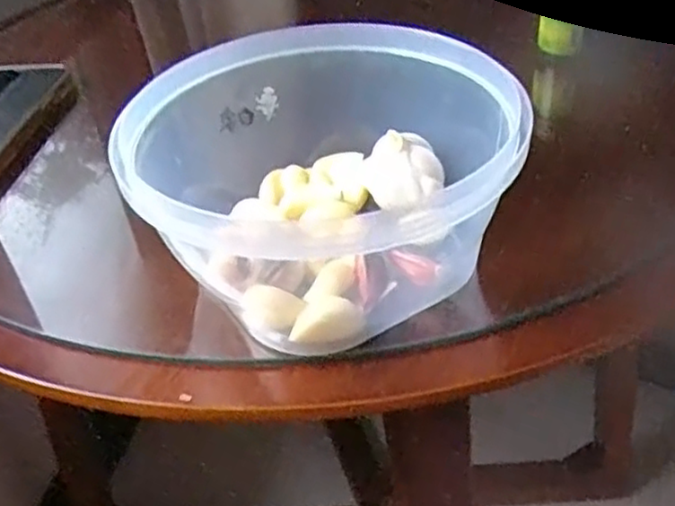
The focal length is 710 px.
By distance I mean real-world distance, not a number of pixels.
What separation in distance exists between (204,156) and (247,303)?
0.295ft

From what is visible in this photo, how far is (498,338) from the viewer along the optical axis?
0.281 m

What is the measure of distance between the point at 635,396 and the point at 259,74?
2.198ft

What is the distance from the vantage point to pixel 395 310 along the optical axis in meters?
0.291

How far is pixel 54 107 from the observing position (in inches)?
17.61

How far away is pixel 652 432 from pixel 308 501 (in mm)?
424

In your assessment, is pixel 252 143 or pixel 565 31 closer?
pixel 252 143

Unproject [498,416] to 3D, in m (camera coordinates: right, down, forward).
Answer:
(0.187, 0.190, 0.824)

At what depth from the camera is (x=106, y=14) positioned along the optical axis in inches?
34.68

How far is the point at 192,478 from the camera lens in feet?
2.966

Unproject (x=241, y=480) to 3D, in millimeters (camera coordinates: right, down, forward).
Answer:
(-123, 291, 907)

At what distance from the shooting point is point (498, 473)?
2.736 feet

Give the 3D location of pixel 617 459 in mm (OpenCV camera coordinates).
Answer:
(330, 244, 839)

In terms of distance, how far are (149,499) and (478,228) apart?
0.732 metres

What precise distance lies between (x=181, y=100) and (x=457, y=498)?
657mm

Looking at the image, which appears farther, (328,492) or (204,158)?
(328,492)

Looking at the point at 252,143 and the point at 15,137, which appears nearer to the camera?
the point at 252,143

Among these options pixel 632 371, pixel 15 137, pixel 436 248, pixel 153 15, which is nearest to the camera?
pixel 436 248

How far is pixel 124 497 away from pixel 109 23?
59.1cm

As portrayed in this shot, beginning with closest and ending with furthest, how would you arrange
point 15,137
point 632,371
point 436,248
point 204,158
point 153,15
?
point 436,248 → point 204,158 → point 15,137 → point 632,371 → point 153,15

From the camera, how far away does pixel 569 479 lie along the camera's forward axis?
0.841m

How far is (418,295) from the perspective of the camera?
0.960 feet

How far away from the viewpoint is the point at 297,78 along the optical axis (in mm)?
350
